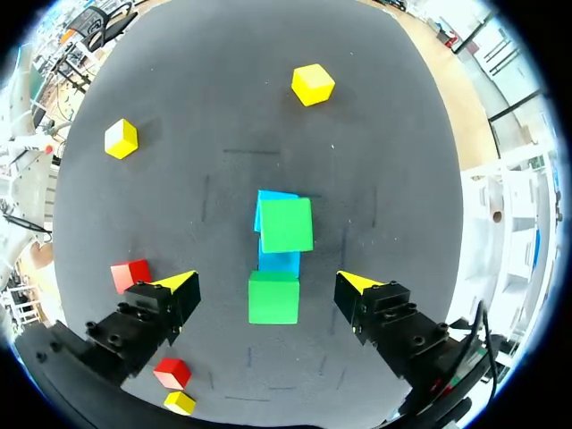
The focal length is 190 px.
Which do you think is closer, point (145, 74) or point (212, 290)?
point (212, 290)

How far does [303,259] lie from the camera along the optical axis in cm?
15.9

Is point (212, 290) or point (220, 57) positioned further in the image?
point (220, 57)

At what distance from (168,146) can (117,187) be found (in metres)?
0.083

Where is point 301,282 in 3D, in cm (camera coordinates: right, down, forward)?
(2.4, 6.6, 15.7)

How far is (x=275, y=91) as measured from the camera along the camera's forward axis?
17.3cm

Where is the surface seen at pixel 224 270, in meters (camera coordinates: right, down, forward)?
(-0.044, 0.055, 0.158)

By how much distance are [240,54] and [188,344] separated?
34.9 centimetres

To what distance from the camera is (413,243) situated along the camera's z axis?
0.524ft

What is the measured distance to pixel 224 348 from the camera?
0.150m

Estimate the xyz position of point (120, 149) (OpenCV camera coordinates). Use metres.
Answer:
(-0.170, -0.065, 0.149)

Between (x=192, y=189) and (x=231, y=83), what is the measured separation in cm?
12.6

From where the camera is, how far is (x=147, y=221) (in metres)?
0.161

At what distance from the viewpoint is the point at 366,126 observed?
0.170 meters

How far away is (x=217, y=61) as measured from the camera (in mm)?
177

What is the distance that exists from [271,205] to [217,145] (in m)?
0.100

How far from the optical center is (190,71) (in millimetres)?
176

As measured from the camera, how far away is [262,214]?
10.4 centimetres

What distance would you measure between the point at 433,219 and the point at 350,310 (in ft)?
0.576

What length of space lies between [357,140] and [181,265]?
8.29 inches
